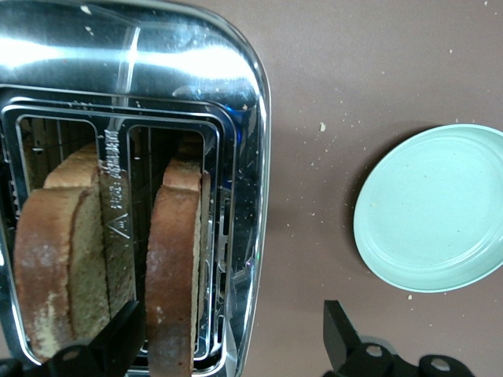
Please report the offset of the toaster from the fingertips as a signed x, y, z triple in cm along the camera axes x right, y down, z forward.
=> [-4.7, -11.3, -3.1]
